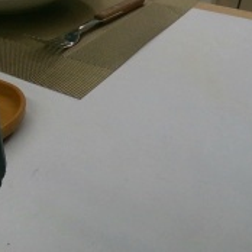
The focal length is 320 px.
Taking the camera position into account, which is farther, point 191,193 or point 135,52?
point 135,52

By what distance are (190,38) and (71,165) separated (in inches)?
8.61

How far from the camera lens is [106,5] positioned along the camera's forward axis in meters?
0.411

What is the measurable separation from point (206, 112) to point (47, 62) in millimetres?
147

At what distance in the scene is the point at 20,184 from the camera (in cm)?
17.2

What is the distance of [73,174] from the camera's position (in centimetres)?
17.8

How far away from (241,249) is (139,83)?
153 millimetres

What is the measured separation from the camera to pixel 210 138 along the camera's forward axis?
20.6 cm

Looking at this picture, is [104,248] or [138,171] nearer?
[104,248]

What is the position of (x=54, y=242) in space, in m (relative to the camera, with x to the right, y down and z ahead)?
(-0.032, 0.052, 0.145)

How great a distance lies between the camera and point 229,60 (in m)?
0.298

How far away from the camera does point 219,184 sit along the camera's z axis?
0.174 meters

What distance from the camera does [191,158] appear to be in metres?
0.190

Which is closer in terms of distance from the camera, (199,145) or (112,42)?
(199,145)

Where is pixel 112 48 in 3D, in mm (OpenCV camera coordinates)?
(-13, -77, 309)

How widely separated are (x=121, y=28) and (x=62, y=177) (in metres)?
0.224

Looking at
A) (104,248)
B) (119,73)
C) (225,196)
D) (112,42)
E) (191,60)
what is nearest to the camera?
(104,248)

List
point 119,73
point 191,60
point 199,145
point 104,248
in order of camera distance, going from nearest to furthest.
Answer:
point 104,248 < point 199,145 < point 119,73 < point 191,60

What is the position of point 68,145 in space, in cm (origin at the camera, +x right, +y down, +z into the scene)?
(-3.5, 1.2, 19.8)

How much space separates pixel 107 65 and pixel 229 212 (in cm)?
16.9

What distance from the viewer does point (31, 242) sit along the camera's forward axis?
0.476 ft

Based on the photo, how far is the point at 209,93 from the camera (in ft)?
0.820

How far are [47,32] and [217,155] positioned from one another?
23.1 cm
